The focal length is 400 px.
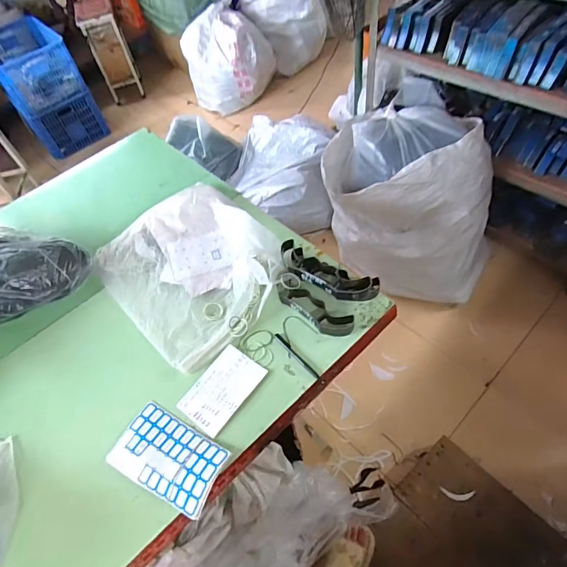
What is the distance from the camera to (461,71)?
4.352 ft

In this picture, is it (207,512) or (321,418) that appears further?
(321,418)

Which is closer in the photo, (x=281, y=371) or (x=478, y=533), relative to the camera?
(x=281, y=371)

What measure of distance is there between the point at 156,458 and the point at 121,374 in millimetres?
201

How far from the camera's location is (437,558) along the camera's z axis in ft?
3.522

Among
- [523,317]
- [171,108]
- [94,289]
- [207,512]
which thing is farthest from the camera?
[171,108]

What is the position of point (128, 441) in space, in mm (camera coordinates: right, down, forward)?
(-279, 285, 723)

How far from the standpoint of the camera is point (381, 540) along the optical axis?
1.096m

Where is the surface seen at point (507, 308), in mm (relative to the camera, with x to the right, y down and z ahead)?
(872, 95, 1560)

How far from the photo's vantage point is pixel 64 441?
76.9 centimetres

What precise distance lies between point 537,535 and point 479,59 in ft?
4.485

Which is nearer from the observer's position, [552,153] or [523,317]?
[552,153]

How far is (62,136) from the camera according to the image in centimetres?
238.4

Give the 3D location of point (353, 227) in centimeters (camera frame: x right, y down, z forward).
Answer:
(27.8, -22.3, 159.6)

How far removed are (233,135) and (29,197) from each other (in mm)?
1479

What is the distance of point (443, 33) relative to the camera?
4.203 ft

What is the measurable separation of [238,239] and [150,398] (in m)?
0.398

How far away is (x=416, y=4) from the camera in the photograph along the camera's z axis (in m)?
1.374

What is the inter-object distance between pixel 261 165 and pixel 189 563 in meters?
1.623

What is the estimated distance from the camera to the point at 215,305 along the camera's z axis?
0.880 metres

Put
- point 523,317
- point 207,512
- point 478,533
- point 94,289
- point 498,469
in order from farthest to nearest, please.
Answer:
1. point 523,317
2. point 498,469
3. point 478,533
4. point 94,289
5. point 207,512

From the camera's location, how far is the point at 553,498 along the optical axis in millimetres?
1231

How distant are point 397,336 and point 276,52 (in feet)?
6.382
